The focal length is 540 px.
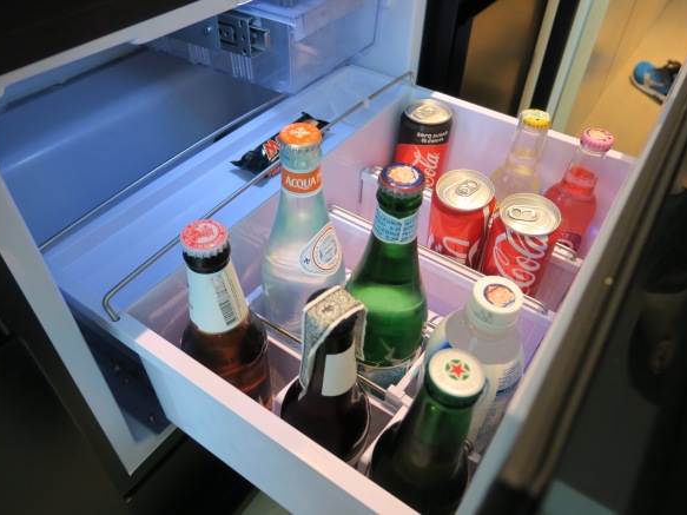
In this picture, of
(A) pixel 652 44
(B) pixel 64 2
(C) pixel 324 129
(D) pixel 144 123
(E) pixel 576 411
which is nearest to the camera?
(E) pixel 576 411

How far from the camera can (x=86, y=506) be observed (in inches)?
21.8

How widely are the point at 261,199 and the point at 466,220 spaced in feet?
0.80

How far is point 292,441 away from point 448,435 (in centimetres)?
12

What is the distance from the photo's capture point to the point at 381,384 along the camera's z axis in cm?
60

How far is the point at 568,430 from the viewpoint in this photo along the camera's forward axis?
209 millimetres

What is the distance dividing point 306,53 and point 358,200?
0.72ft

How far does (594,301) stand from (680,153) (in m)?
0.15

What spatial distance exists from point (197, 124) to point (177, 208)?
0.41 m

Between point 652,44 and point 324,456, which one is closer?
point 324,456

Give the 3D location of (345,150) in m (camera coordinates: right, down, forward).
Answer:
(0.00, -0.14, 0.73)

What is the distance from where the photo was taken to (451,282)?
650 millimetres

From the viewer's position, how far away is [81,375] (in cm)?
50

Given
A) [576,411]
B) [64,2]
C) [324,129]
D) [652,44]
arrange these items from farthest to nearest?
[652,44] → [324,129] → [64,2] → [576,411]

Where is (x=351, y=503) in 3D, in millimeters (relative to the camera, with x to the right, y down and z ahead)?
(6, 185, 408)

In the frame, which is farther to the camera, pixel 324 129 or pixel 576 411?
pixel 324 129

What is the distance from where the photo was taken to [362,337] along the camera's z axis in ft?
1.63

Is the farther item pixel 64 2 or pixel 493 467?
pixel 64 2

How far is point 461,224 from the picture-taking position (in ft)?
2.16

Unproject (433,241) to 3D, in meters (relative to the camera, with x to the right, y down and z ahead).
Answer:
(0.11, -0.02, 0.70)

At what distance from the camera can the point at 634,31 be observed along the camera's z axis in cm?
219

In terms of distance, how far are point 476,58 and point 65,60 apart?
0.74 metres

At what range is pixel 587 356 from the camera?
0.76 feet
